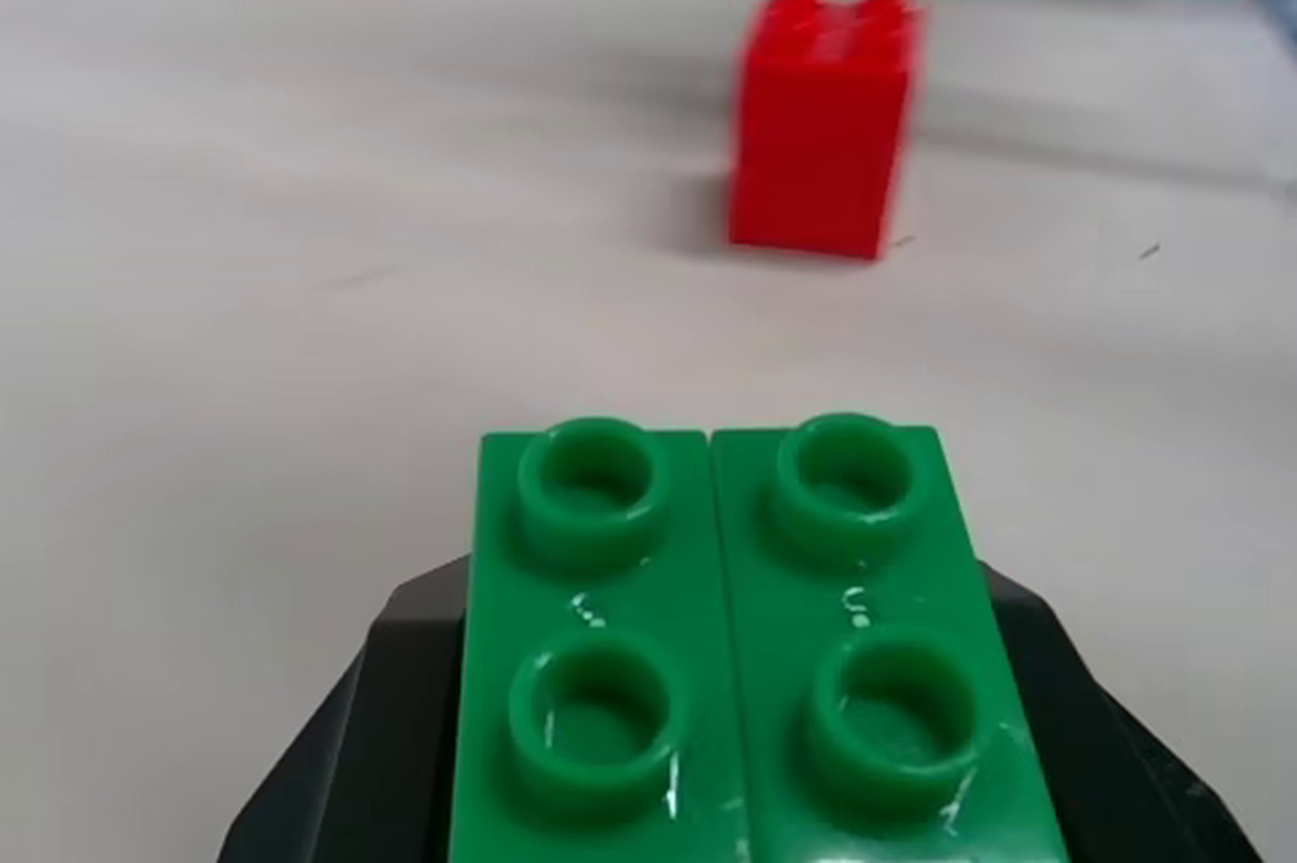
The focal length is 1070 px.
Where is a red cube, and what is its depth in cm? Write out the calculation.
Position in the image: (826, 81)
Endpoints: (805, 251), (836, 6)
Apparent size = sqrt((836 - 805)^2 + (251 - 6)^2) = 247 px
Real size: about 4.3 cm
Depth = focal length * real size / apparent size = 1070 * 4.3 / 247 = 18.6 cm
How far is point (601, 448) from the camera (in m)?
0.072
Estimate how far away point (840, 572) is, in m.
0.071
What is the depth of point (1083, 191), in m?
0.214
